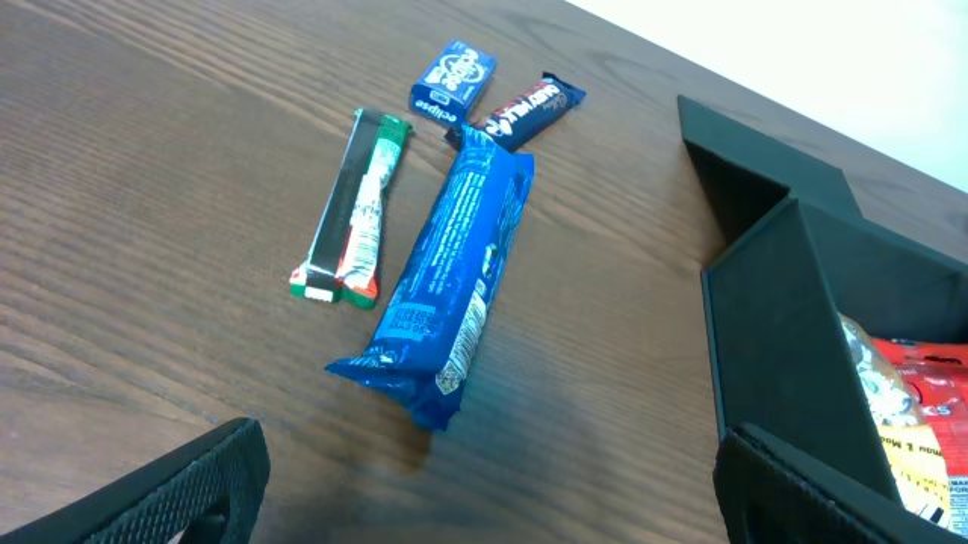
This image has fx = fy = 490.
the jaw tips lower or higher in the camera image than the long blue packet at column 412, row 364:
lower
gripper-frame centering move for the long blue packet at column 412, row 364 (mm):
left 28, down 41
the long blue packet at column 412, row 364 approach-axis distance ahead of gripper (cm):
8.1
